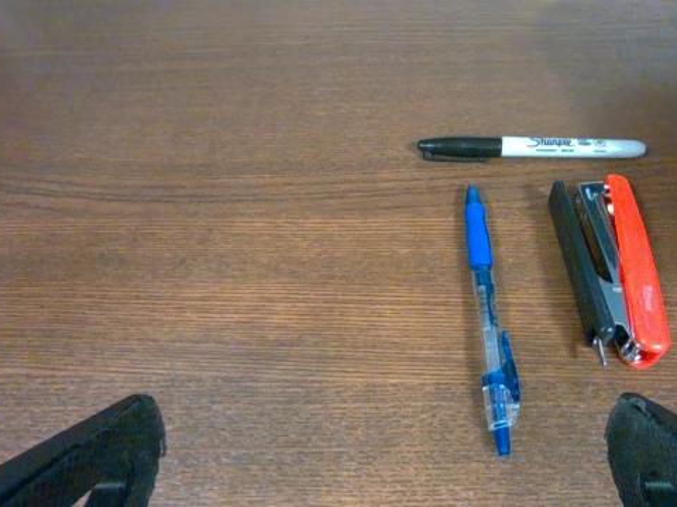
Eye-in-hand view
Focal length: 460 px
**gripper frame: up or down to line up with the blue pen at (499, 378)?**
down

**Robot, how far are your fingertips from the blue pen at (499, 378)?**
~0.117 m

